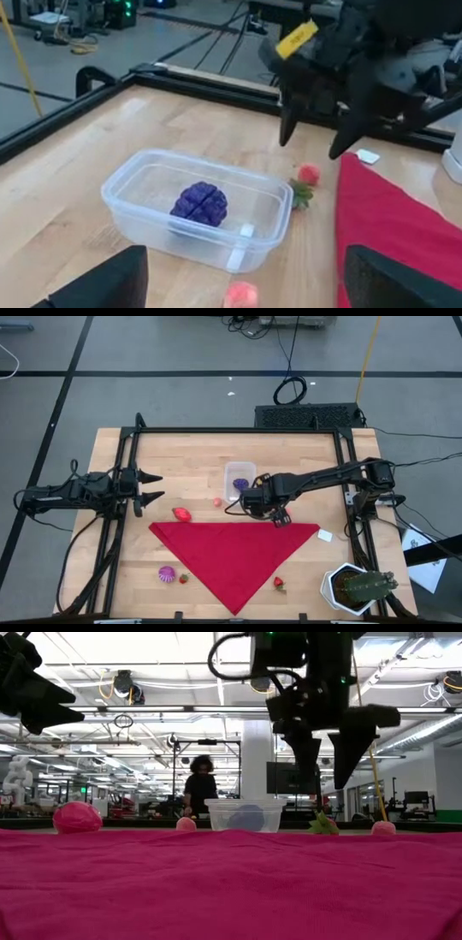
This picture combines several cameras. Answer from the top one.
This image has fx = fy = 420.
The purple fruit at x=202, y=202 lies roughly 29.1 centimeters from the fingertips.
